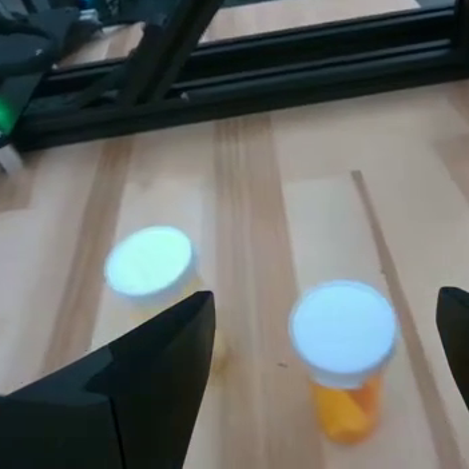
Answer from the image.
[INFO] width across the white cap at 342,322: 3 cm
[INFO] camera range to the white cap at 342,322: 11 cm
